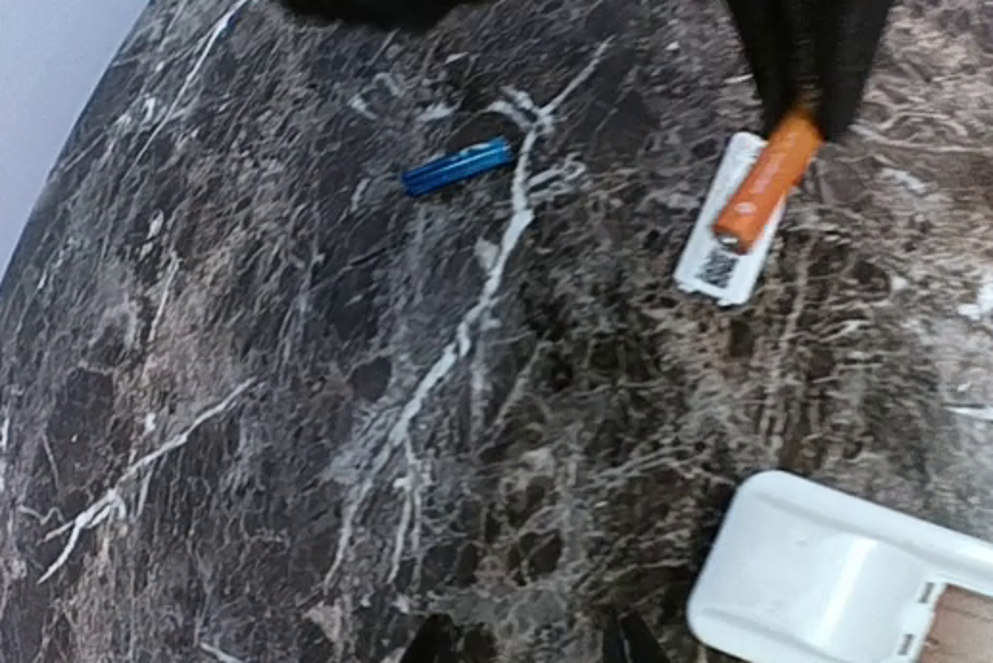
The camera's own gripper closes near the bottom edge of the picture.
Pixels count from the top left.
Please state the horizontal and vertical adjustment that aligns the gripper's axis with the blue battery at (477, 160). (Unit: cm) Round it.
Left by 2 cm; up by 3 cm.
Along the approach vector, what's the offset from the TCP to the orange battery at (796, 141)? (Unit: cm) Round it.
7 cm.
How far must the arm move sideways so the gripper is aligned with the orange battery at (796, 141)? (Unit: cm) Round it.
Right by 6 cm.
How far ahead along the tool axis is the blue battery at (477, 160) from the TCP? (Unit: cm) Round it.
18 cm.
